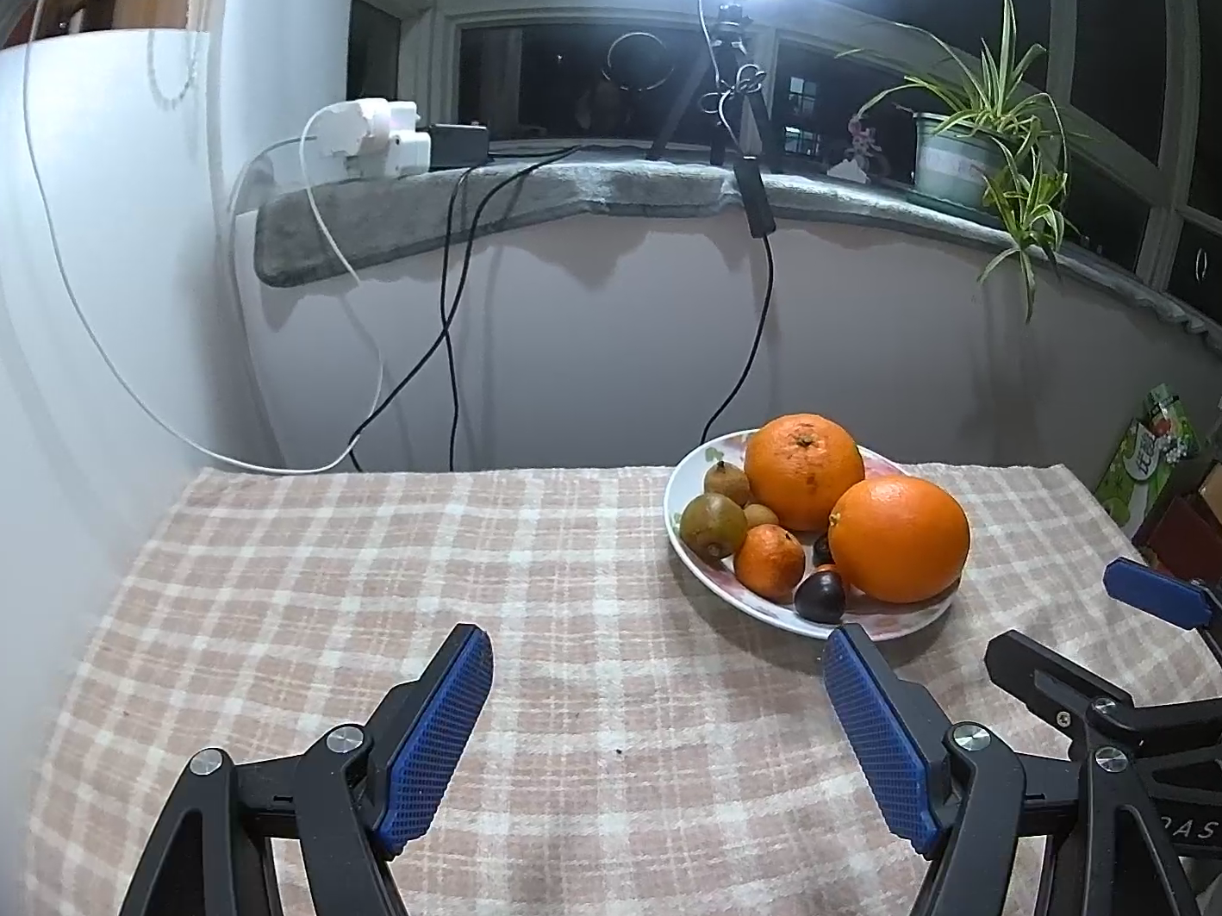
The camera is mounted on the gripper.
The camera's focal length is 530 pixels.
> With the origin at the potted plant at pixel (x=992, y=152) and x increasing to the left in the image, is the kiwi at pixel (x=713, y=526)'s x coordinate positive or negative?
positive
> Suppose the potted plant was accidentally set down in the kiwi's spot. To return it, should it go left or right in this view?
right
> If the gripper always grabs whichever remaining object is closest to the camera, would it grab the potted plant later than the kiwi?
yes
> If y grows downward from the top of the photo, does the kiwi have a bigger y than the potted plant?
yes
